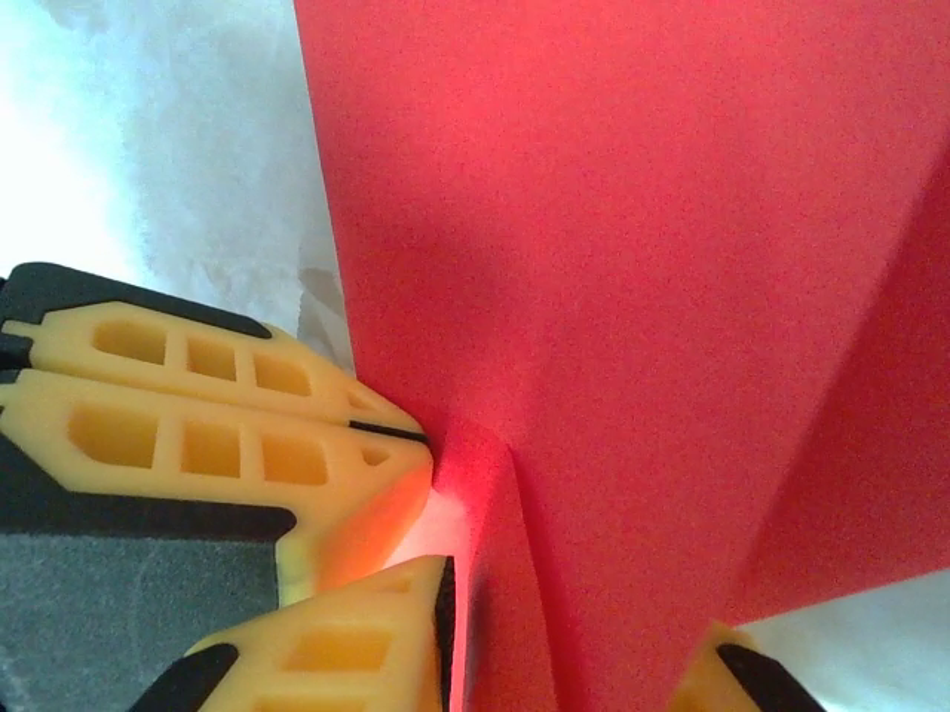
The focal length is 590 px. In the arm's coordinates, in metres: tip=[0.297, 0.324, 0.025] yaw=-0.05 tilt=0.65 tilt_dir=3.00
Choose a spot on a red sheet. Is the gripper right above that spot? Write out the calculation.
Red sheet: pixel (621, 218)
Where the gripper would land: (488, 574)
Error right in the image ≈ 0.013 m
Error up in the image ≈ 0.058 m
Image right, in the arm's axes = (cos(yaw), sin(yaw)) = (cos(-0.05), sin(-0.05)) = (0.999, -0.050)
Image up, in the arm's axes = (-sin(yaw), cos(yaw)) = (0.050, 0.999)
Move = error right × image right + error up × image up = 0.013 × (0.999, -0.050) + 0.058 × (0.050, 0.999) = (0.016, 0.057) m
Goal = tip + move = (0.297, 0.324) + (0.016, 0.057) = (0.313, 0.381) m
Distance to move = √(0.016² + 0.057²) = 0.059 m
Lined up (within 0.02 m)? 0.059 ≥ 0.02, so no
